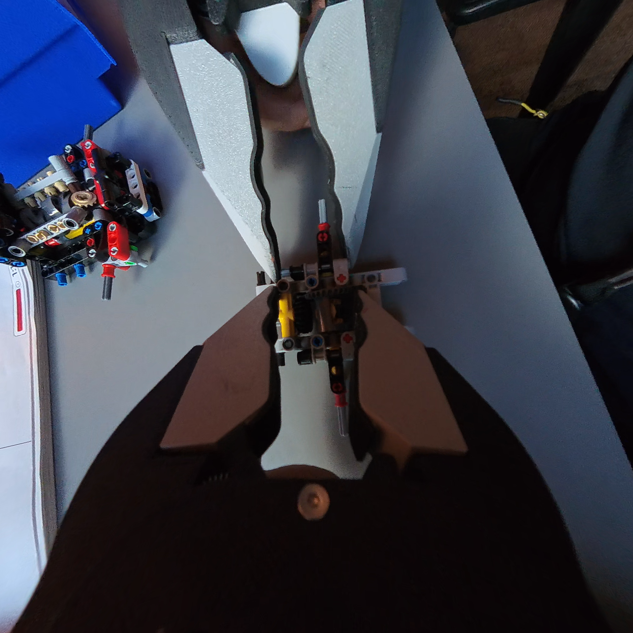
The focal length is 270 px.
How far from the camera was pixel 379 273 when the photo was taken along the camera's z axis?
149 mm

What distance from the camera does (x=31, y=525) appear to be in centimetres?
16.7

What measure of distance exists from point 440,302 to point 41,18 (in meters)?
0.280

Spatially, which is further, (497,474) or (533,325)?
(533,325)

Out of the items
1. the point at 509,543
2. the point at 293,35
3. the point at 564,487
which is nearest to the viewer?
the point at 509,543

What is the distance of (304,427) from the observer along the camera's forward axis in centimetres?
15.9

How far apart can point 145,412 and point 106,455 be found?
1.2 cm

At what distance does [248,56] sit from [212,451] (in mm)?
163

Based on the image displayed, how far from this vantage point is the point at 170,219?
7.54 inches

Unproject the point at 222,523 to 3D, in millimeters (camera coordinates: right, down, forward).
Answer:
(-17, 37, 47)

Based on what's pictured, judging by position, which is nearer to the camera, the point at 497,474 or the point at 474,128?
the point at 497,474

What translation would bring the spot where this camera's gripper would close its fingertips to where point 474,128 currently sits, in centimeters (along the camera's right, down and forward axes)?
(10.2, -10.7, 1.9)

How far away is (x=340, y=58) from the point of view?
3.94 inches

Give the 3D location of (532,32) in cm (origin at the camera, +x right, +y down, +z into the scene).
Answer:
(73.9, -97.0, 90.8)

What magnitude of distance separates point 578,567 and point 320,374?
0.124 meters

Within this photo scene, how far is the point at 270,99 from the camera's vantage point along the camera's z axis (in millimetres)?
142

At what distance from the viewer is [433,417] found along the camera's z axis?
0.228 ft

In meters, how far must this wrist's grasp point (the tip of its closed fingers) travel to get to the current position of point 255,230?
0.046

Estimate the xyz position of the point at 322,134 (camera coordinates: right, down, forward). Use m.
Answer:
(0.002, -0.077, 0.112)

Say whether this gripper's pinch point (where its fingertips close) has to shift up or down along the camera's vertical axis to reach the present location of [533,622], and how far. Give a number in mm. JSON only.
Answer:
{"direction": "down", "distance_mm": 58}

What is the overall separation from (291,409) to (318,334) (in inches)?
2.17

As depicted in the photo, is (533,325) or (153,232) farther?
(153,232)

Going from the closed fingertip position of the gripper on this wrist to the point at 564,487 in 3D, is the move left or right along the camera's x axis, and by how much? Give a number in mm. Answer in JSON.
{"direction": "right", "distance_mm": 129}

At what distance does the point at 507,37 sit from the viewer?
0.922 m

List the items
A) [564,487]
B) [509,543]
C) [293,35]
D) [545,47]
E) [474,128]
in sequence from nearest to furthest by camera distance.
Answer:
[509,543]
[293,35]
[564,487]
[474,128]
[545,47]

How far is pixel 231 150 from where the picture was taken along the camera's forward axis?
11.3 centimetres

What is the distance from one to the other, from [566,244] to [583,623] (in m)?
0.214
